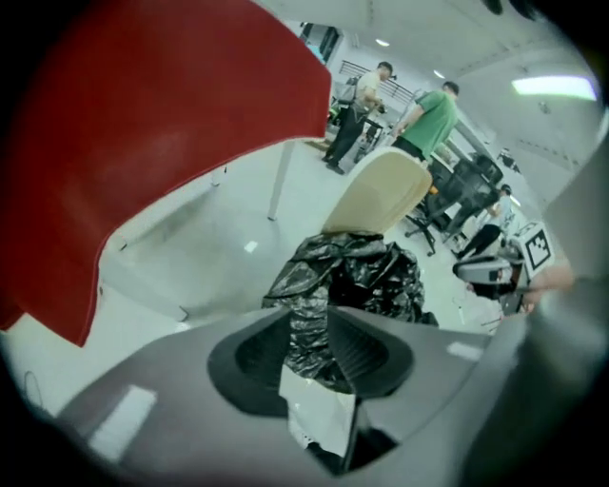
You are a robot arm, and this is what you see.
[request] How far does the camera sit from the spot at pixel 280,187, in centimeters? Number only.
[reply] 69.9
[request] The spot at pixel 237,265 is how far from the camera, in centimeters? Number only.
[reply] 63.3
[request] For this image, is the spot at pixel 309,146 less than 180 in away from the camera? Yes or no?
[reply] yes
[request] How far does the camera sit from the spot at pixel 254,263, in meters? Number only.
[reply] 0.671
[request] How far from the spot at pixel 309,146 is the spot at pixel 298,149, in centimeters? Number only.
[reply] 49.1
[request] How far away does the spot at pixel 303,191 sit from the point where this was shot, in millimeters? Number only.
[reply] 1231
